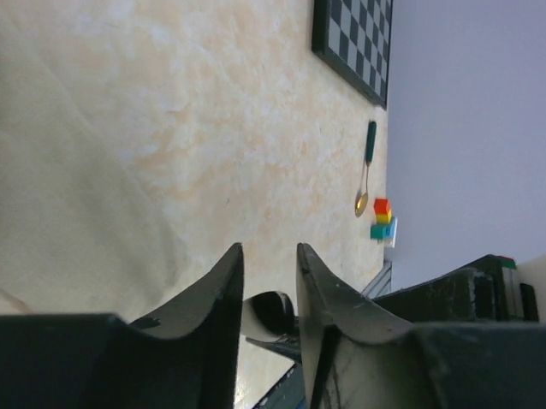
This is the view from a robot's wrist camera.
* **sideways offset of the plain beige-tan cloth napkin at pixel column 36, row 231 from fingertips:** Left: 114 millimeters.
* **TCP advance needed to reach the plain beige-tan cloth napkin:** 23 millimeters.
